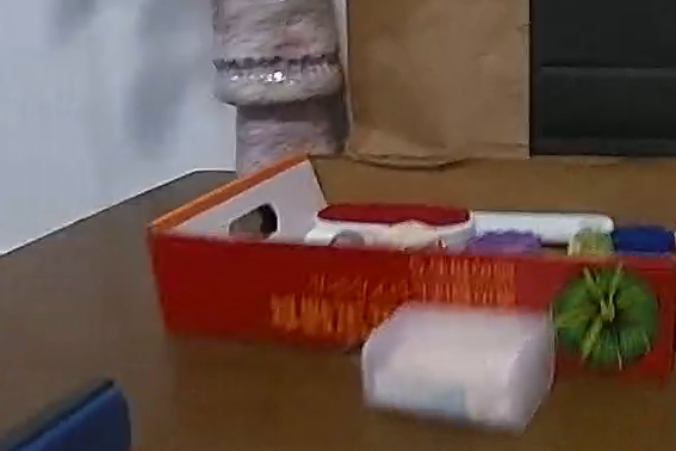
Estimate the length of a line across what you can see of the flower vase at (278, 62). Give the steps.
True size ~ 12.5 cm
Endpoints: (215, 68), (339, 57)
Size in the image = sqrt((339 - 215)**2 + (68 - 57)**2) = 124 px
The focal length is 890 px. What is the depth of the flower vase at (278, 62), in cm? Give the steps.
Depth = focal length * true size / size in the image = 890 * 12.5 / 124 = 89.7 cm
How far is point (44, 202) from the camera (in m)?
1.19
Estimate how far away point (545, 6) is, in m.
0.76
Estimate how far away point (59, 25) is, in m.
1.10
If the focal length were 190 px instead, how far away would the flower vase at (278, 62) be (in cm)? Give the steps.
Depth = focal length * true size / size in the image = 190 * 12.5 / 124 = 19.2 cm
